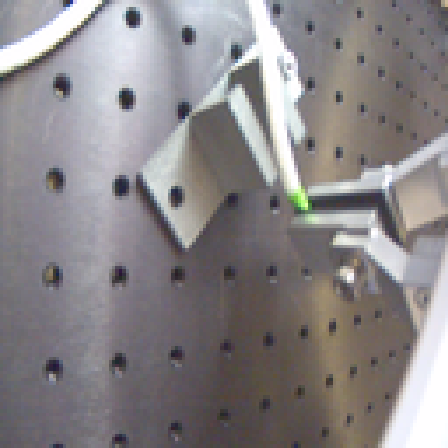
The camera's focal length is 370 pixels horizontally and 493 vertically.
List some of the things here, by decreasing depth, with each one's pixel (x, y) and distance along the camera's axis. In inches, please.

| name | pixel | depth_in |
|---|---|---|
| silver metal bracket | [222, 148] | 5.4 |
| white cable | [292, 183] | 5.1 |
| white cable | [29, 50] | 4.1 |

